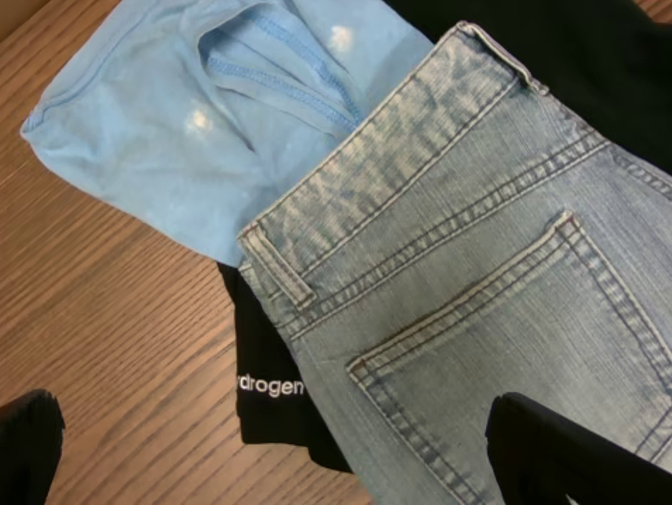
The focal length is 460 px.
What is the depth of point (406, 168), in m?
0.23
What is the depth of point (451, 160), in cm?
22.4
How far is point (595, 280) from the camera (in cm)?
21.4
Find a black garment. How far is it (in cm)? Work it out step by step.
Position in the image: (279, 415)
Opposite edges: (236, 392), (294, 362)
Span in pixels = sqrt((294 - 236)**2 + (392 - 362)**2) = 65 px
Actual span ~ 3.9 cm
Distance from the camera = focal length * actual span / span in pixels = 460 * 3.9 / 65 = 27.6 cm
